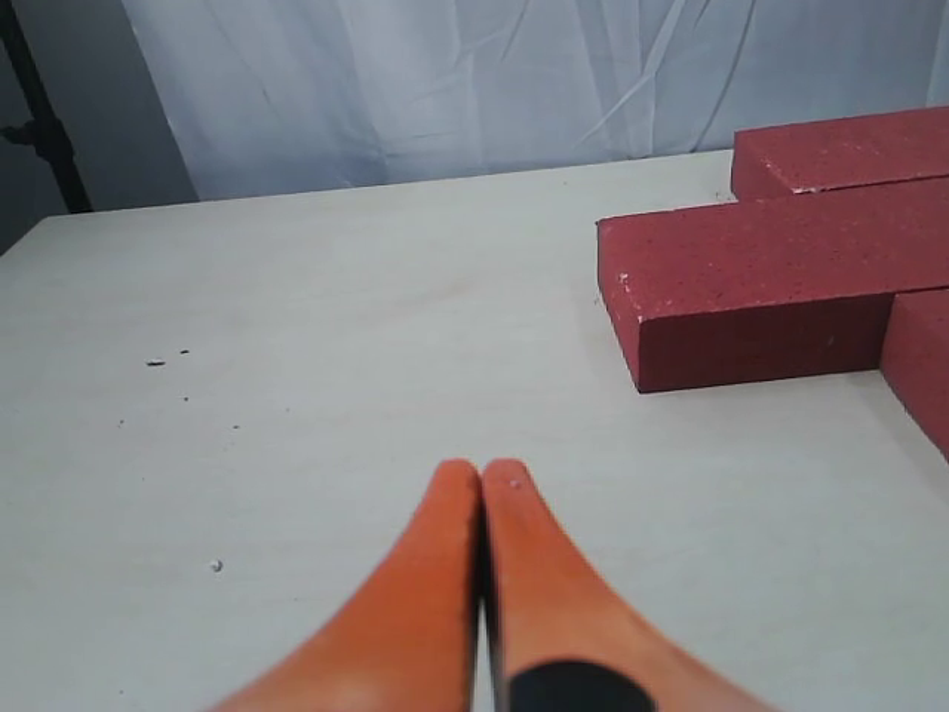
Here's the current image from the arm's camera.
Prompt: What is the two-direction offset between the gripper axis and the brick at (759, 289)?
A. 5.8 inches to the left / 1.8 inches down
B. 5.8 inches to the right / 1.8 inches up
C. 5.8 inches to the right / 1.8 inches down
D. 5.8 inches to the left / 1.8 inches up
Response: C

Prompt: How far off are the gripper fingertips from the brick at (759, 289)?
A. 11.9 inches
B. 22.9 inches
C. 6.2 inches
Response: A

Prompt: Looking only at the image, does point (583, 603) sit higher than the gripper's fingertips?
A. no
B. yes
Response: A

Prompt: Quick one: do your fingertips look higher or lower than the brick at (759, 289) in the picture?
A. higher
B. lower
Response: B

